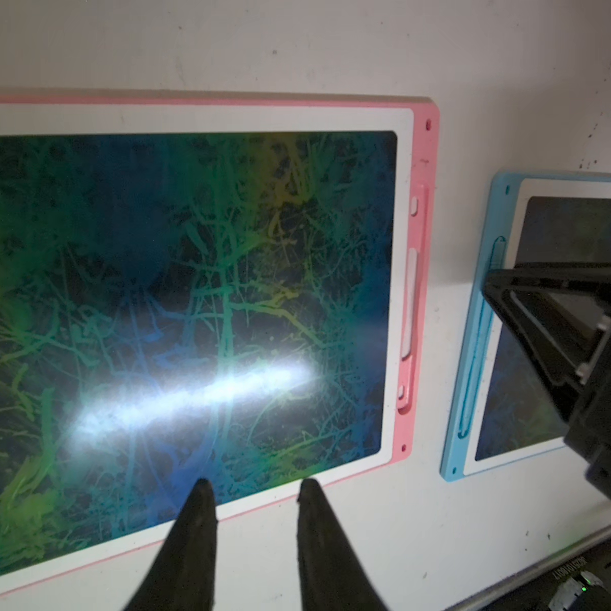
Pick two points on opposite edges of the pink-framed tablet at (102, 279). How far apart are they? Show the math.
Physical size ≈ 19.3 cm
Opposite edges: (101, 559), (104, 96)
Size in pixels = √((104 − 101)² + (559 − 96)²) = 463 px
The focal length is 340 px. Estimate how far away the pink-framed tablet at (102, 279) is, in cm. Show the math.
Distance = focal length × physical size ÷ size in pixels = 340 × 19.3 ÷ 463 = 14.2 cm
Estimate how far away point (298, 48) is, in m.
0.140
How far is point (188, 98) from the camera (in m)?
0.131
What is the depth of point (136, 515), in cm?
16.7
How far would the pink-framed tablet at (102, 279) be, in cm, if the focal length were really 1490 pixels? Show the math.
Distance = focal length × physical size ÷ size in pixels = 1490 × 19.3 ÷ 463 = 62.1 cm
